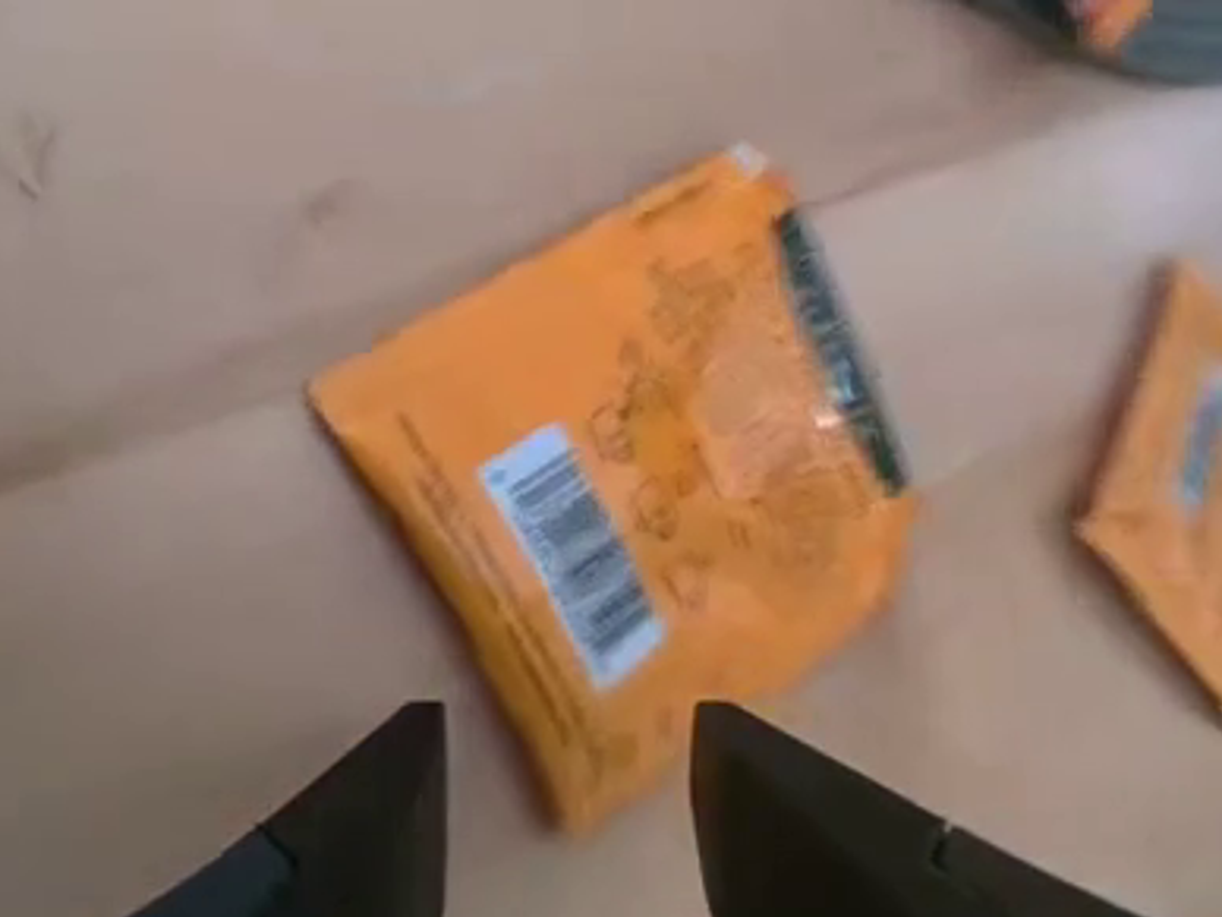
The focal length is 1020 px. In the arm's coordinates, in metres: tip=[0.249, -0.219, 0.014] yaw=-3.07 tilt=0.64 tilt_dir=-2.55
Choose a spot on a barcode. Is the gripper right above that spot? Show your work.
Barcode: pixel (540, 486)
Spot straight below the gripper: (488, 729)
Offset right in the picture ≈ 0.006 m
Offset up in the picture ≈ 0.030 m
Picture right, in the arm's axes = (cos(yaw), sin(yaw)) = (cos(-3.07), sin(-3.07)) = (-0.997, -0.072)
Picture up, in the arm's axes = (-sin(yaw), cos(yaw)) = (0.072, -0.997)
Move = offset right × picture right + offset up × picture up = 0.006 × (-0.997, -0.072) + 0.030 × (0.072, -0.997) = (-0.004, -0.030) m
Target = tip + move = (0.249, -0.219) + (-0.004, -0.030) = (0.245, -0.249) m
Length of the move = √((-0.004)² + (-0.030)²) = 0.030 m
Lined up (within 0.02 m)? 0.030 ≥ 0.02, so no
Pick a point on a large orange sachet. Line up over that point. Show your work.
Large orange sachet: pixel (615, 436)
Spot straight below the gripper: (488, 729)
Offset right in the picture ≈ 0.019 m
Offset up in the picture ≈ 0.037 m
Picture right, in the arm's axes = (cos(yaw), sin(yaw)) = (cos(-3.07), sin(-3.07)) = (-0.997, -0.072)
Picture up, in the arm's axes = (-sin(yaw), cos(yaw)) = (0.072, -0.997)
Move = offset right × picture right + offset up × picture up = 0.019 × (-0.997, -0.072) + 0.037 × (0.072, -0.997) = (-0.016, -0.038) m
Target = tip + move = (0.249, -0.219) + (-0.016, -0.038) = (0.233, -0.257) m
Length of the move = √((-0.016)² + (-0.038)²) = 0.041 m
Already lined up (within 0.02 m)? 0.041 ≥ 0.02, so no
